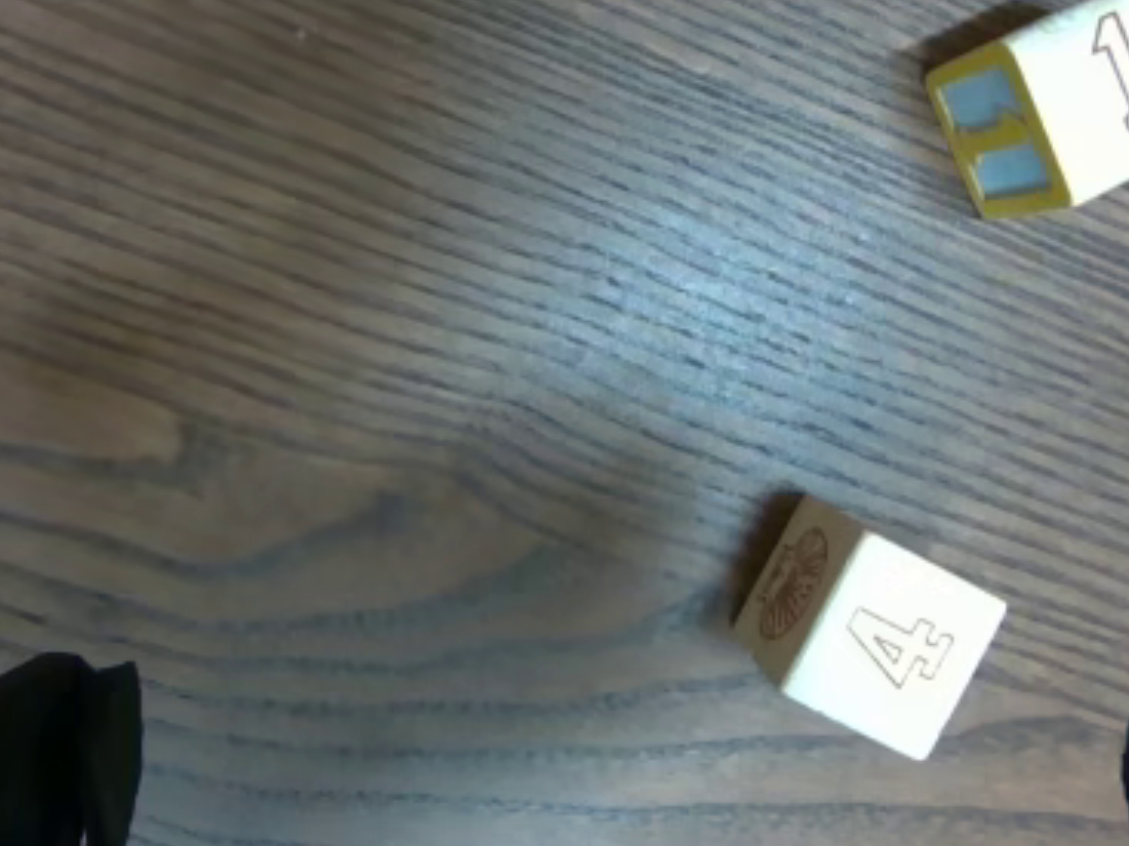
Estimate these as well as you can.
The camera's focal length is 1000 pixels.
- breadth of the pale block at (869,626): 3.9 centimetres
